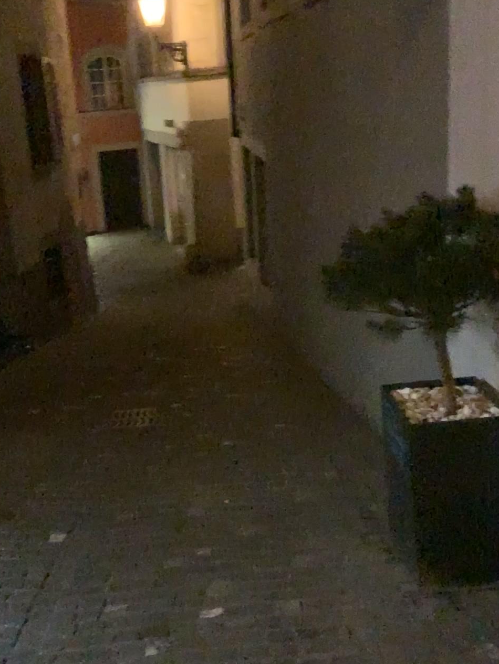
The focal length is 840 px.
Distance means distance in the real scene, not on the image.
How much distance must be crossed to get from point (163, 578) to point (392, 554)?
3.20ft

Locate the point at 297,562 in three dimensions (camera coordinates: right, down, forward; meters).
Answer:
(0.21, 0.99, 3.63)

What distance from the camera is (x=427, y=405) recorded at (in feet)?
10.7

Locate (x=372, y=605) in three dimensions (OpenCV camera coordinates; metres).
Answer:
(0.46, 1.03, 3.19)

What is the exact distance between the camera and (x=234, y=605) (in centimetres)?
327

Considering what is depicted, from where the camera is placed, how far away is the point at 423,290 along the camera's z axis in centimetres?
294

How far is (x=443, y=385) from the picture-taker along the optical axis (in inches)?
131

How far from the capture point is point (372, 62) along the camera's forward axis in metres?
4.62

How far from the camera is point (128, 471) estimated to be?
16.3ft

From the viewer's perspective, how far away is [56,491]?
15.3 feet

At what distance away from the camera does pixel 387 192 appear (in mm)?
4511

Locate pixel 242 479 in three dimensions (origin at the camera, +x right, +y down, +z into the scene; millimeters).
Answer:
(-41, 837, 4757)

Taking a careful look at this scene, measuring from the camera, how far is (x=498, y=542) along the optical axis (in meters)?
3.30
